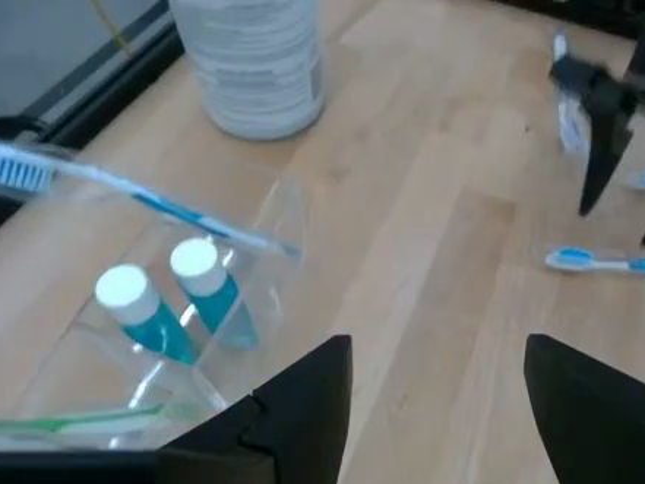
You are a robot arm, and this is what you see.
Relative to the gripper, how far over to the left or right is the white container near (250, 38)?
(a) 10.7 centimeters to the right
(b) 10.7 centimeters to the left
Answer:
b
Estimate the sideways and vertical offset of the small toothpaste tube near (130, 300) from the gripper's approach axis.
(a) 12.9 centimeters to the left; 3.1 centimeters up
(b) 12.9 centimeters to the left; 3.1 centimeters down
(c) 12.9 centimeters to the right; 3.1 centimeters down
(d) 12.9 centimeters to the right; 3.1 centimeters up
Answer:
b
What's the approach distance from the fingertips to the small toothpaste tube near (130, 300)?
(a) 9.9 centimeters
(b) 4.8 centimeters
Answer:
a
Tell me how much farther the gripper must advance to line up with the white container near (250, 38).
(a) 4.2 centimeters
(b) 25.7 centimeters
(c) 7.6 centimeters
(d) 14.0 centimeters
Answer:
b
